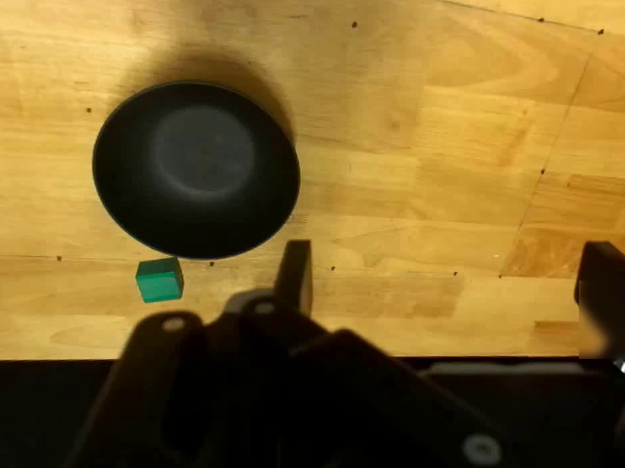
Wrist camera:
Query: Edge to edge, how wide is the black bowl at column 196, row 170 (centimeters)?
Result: Roughly 17.7 cm
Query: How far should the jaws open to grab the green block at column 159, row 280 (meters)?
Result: Roughly 0.046 m
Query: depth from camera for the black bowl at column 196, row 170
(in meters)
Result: Roughly 0.486 m
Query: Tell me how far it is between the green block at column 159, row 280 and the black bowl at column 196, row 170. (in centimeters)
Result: Roughly 13.0 cm
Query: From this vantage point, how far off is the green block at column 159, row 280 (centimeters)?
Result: Roughly 52.5 cm
